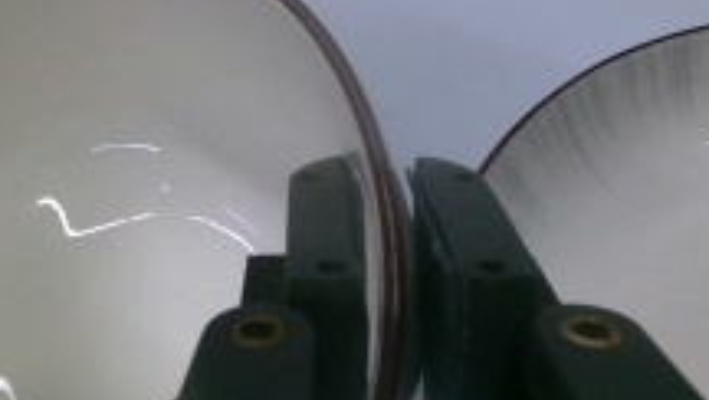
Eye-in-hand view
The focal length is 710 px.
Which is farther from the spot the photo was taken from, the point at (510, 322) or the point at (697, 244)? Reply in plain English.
Comparing the point at (510, 322) with the point at (697, 244), the object at greater depth is the point at (697, 244).
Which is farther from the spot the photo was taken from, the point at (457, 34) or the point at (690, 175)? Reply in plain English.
Comparing the point at (457, 34) with the point at (690, 175), the object at greater depth is the point at (457, 34).
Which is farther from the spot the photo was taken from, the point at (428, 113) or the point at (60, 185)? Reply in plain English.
Comparing the point at (428, 113) with the point at (60, 185), the object at greater depth is the point at (428, 113).
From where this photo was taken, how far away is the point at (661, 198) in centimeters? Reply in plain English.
Seen from the camera, the point at (661, 198) lies at a depth of 19.4 centimeters.
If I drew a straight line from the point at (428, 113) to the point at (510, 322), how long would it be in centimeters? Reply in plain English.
The 3D distance between the point at (428, 113) and the point at (510, 322) comes to 15.7 centimeters.
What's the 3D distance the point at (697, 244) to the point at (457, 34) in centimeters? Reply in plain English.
Taking depth into account, the point at (697, 244) and the point at (457, 34) are 9.7 centimeters apart.
